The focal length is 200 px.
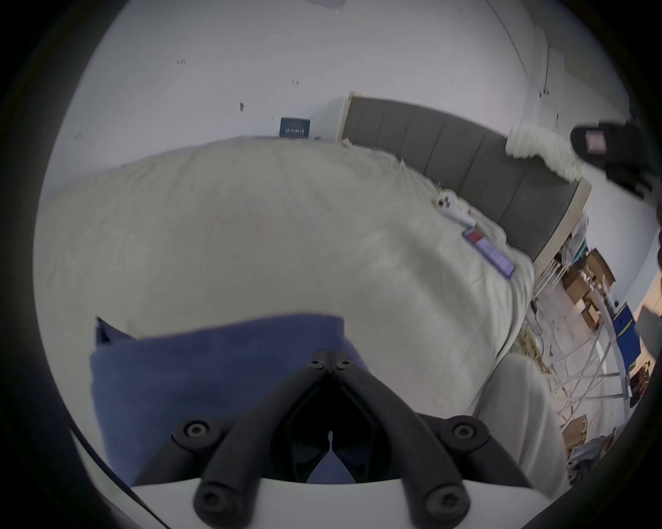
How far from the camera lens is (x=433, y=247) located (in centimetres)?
34.3

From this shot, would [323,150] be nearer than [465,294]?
No

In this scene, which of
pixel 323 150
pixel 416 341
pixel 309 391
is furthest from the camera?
pixel 323 150

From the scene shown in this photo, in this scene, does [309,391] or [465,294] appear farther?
[465,294]

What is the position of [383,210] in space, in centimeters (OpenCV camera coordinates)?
(11.1, -11.7, 39.8)

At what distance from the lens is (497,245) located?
1.337 feet

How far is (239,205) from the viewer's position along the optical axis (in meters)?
0.30

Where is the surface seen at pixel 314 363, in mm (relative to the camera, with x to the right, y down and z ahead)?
(-9, 49, 89)

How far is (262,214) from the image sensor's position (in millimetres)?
301

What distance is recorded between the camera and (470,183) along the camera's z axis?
0.49 metres

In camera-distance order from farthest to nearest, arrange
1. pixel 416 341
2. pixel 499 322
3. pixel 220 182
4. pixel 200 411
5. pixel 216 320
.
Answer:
pixel 220 182 → pixel 499 322 → pixel 416 341 → pixel 216 320 → pixel 200 411

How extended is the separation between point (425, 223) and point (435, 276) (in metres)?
0.17

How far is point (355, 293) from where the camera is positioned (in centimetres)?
23.2

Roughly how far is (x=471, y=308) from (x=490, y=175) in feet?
1.50

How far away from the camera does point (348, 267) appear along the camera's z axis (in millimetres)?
260

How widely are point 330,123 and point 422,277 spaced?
3.835 feet

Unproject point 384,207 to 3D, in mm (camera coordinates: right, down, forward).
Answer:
(116, -126, 406)

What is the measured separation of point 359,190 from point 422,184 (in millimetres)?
285

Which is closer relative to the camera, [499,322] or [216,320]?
[216,320]

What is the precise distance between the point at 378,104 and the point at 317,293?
0.98 meters

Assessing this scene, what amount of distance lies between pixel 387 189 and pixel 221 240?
16.60 inches

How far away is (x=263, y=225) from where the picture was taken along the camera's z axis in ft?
0.92

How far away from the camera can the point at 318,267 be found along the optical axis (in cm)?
24.7
